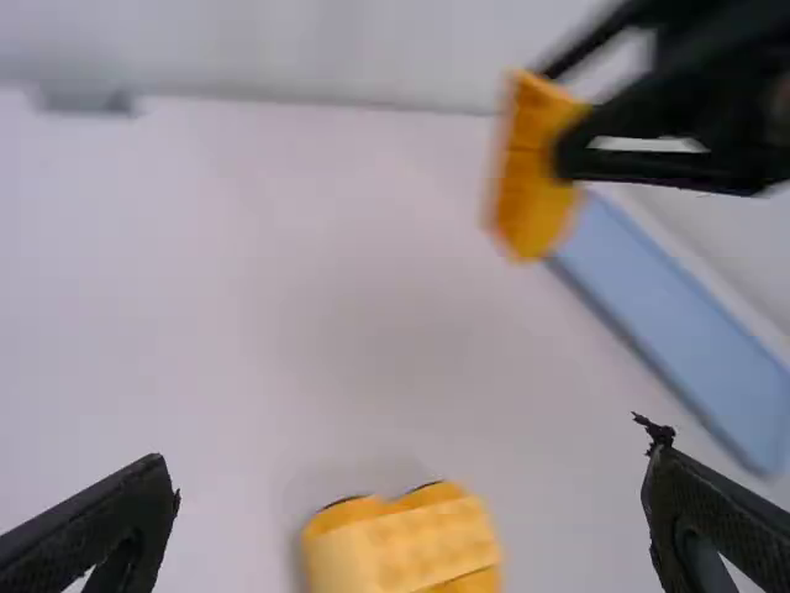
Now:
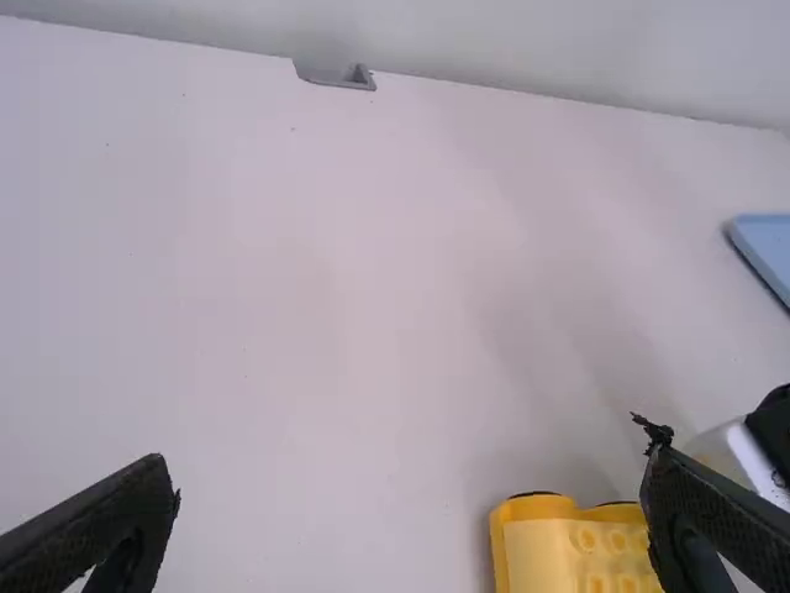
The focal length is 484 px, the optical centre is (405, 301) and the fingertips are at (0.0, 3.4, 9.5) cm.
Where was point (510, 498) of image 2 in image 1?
[321, 510]
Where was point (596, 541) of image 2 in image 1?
[402, 531]
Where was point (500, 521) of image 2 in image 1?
[313, 536]
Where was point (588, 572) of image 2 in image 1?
[395, 562]
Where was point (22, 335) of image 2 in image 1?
out of view
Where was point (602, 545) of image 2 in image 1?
[407, 533]
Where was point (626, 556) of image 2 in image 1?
[430, 536]
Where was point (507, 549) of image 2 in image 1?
[321, 559]
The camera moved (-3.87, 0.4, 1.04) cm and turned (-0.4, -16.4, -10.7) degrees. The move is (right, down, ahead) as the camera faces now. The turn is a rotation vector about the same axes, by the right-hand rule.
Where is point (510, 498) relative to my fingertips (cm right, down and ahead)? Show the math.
Match in image 1: (321, 510)
Lens distortion: small
Corrected for the turn = (321, 510) rotated by (0.4, 16.4, 10.7) degrees = (424, 496)
Shift in x = 424 − 510 = -86 px
Pixels from centre = 424 − 405 = 19 px
Depth = (focal length × move right − pixels from centre × move ahead) / shift = (484 × (-3.87) − 19 × 1.04) / (-86) = (-1873.08 − 19.76) / (-86) = -1892.84 / (-86) = 22.0 cm
Right of the camera = (x − centre x) × depth / focal length = (510 − 405) × 22.0 / 484 = 4.8 cm
Down from the camera = (y − centre y) × depth / focal length = (498 − 301) × 22.0 / 484 = 9.0 cm
From the fingertips = (right, down, depth) − fingertips = (4.8, 9.0, 22.0) − (0.0, 3.4, 9.5) = (4.8, 5.6, 12.5) cm
Would the fingertips close on that exact spot? no
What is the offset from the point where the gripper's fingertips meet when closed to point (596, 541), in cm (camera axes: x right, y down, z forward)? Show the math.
Match in image 1: (402, 531)
Lens distortion: small
Corrected for the turn = (402, 531) rotated by (0.4, 16.4, 10.7) degrees = (499, 542)
Shift in x = 499 − 596 = -97 px
Pixels from centre = 499 − 405 = 94 px
Depth = (focal length × move right − pixels from centre × move ahead) / shift = (484 × (-3.87) − 94 × 1.04) / (-97) = (-1873.08 − 97.76) / (-97) = -1970.84 / (-97) = 20.3 cm
Right of the camera ≈ 8.1 cm
Down from the camera ≈ 10.2 cm
From the fingertips = (right, down, depth) − fingertips = (8.1, 10.2, 20.3) − (0.0, 3.4, 9.5) = (8.1, 6.8, 10.8) cm
Would the fingertips close on that exact spot? no
